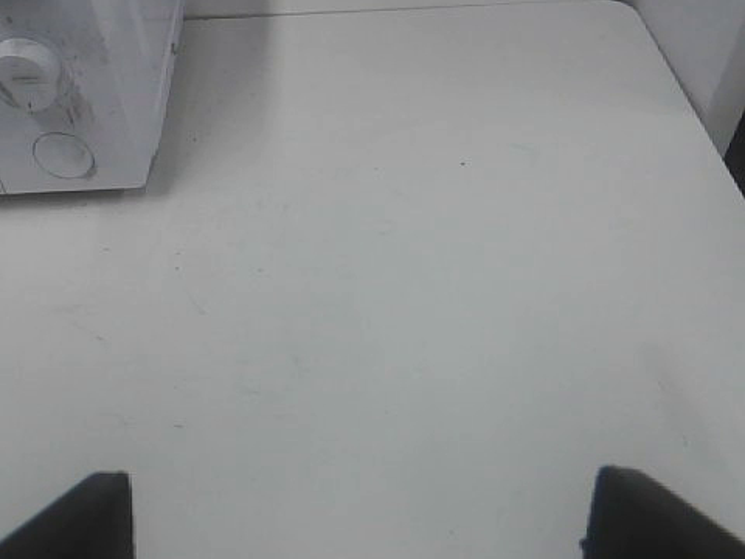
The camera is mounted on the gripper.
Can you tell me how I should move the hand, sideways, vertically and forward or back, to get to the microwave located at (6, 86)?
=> left 18.8 cm / up 4.1 cm / forward 35.5 cm
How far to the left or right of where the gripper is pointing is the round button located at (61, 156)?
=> left 18.0 cm
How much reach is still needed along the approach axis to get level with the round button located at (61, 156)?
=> 39.9 cm
